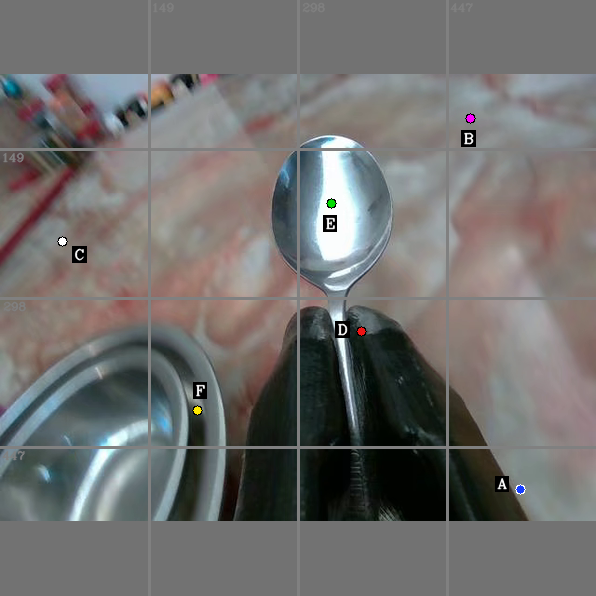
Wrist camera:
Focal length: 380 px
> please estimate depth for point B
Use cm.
about 26.3 centimeters
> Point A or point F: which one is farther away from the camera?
point F
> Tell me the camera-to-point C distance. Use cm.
about 52.5 centimeters
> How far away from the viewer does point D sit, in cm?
about 8.4 centimeters
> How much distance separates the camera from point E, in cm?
about 11.5 centimeters
